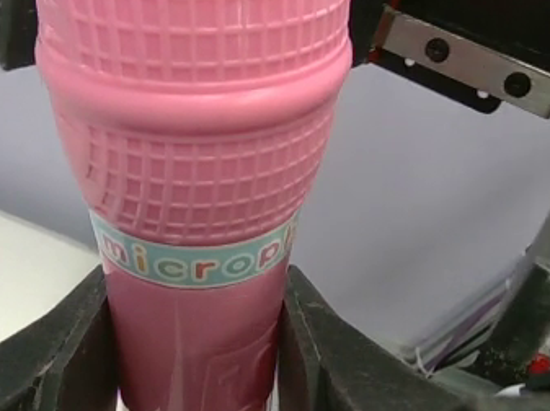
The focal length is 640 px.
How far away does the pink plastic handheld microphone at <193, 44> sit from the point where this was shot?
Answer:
7.6 cm
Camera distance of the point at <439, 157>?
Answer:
65.6 cm
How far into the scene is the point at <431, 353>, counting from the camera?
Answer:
84.3 cm
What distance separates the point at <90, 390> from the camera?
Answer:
10.4 cm
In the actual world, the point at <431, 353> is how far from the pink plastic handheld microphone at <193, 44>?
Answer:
82.3 cm
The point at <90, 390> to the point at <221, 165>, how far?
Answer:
4.7 cm
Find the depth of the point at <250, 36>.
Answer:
7.7 cm
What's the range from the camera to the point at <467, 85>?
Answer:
16.1 cm
